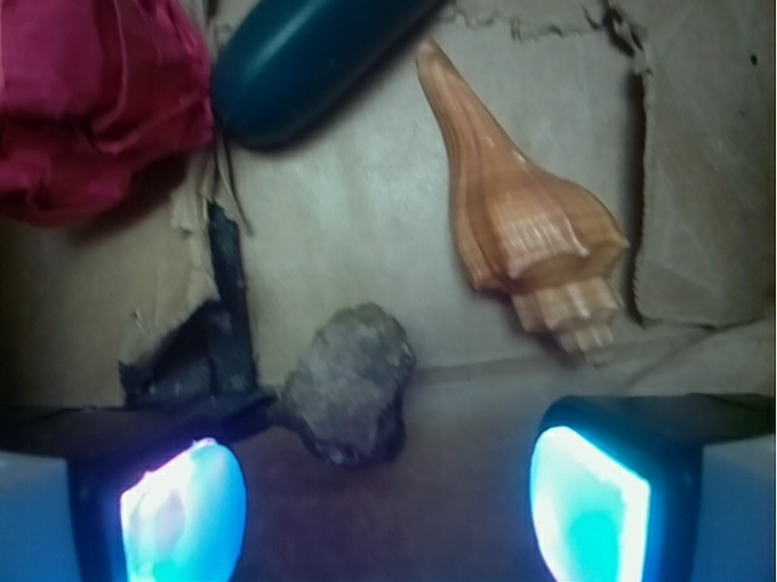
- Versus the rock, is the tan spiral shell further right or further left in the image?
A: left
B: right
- B
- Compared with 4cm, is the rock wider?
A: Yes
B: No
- B
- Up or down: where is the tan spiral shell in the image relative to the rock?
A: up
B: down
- A
